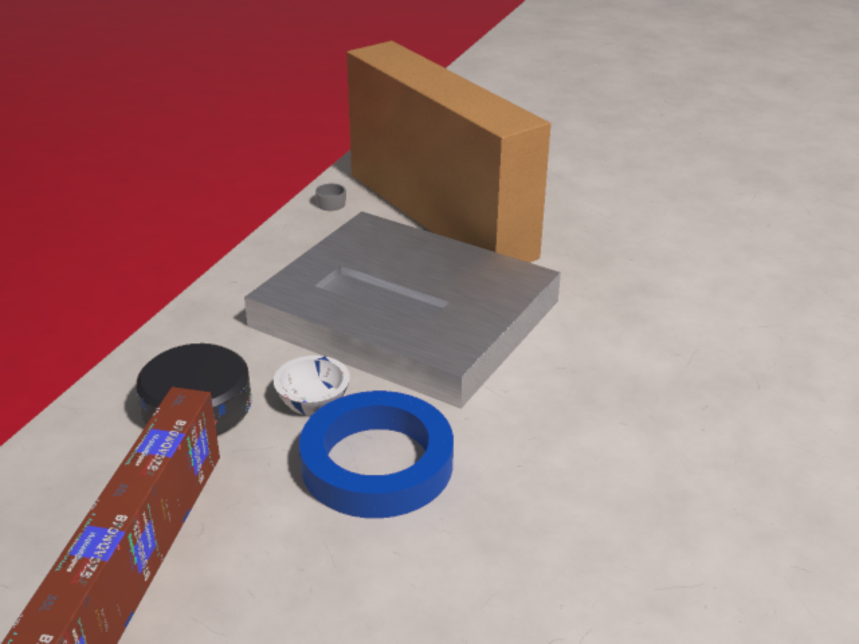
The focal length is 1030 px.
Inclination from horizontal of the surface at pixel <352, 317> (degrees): 0
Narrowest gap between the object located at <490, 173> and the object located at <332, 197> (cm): 3.6
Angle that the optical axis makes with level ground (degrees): 35
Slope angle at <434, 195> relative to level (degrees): 90
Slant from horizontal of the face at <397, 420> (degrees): 90
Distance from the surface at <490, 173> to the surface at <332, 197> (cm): 21.1
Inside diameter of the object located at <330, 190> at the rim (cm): 2.8
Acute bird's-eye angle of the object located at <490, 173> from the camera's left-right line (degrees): 55
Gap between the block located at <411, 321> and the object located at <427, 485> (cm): 3.1
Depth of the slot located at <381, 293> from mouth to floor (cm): 0.8
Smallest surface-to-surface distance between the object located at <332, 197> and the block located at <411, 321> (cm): 6.5
